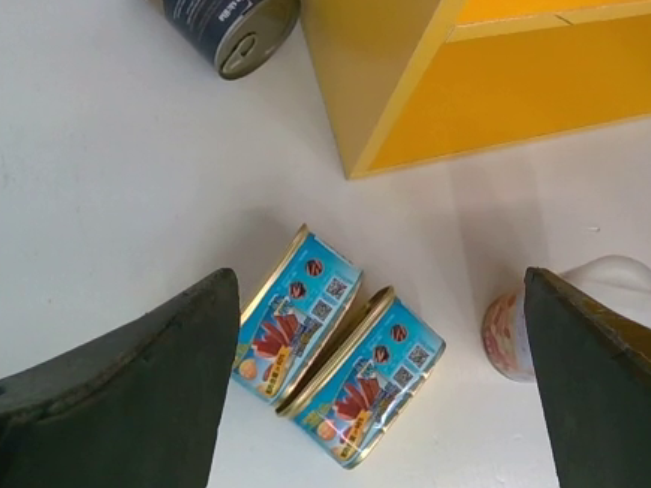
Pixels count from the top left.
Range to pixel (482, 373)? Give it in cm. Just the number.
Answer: 39.8
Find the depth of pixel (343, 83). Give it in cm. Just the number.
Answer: 37.1
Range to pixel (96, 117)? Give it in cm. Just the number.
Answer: 40.3
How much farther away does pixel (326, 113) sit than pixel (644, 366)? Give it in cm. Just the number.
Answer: 34.4
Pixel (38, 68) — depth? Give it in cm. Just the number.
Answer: 40.6
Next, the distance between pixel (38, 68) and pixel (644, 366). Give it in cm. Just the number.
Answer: 42.5
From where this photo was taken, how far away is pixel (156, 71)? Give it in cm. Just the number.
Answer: 41.7
